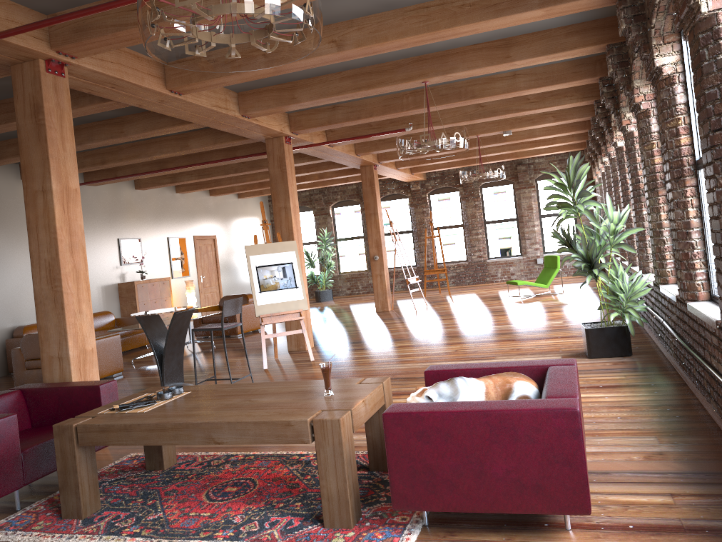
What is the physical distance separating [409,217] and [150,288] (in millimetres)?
7964

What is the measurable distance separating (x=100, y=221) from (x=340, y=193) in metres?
7.77

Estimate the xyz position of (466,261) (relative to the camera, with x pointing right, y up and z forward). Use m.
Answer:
(2.94, 0.26, 17.65)

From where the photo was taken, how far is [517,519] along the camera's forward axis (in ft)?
9.99

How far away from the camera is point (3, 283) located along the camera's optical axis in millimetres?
10033

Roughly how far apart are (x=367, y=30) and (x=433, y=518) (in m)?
4.07

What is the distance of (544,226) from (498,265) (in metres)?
1.62

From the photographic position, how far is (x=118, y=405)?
3.85 meters

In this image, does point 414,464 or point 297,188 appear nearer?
point 414,464

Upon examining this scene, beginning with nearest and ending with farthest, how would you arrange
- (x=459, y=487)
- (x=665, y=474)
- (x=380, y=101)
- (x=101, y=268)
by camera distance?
(x=459, y=487) → (x=665, y=474) → (x=380, y=101) → (x=101, y=268)

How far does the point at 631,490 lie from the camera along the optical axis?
3219mm

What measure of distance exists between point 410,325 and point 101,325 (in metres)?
5.61

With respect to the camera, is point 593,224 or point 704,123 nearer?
point 704,123

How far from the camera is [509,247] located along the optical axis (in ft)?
56.7

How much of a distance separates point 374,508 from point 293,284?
519 centimetres

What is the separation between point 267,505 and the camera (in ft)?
11.5

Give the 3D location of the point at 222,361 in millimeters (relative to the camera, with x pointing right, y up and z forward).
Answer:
(-1932, -1265, 8917)

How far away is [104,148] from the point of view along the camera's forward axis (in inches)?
391

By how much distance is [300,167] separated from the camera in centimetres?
1366

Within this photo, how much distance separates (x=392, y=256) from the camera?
18.3 m

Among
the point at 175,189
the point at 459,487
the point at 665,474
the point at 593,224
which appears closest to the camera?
the point at 459,487

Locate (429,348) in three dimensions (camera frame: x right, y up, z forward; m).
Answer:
(0.87, -0.99, 8.09)

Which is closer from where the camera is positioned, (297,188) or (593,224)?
(593,224)
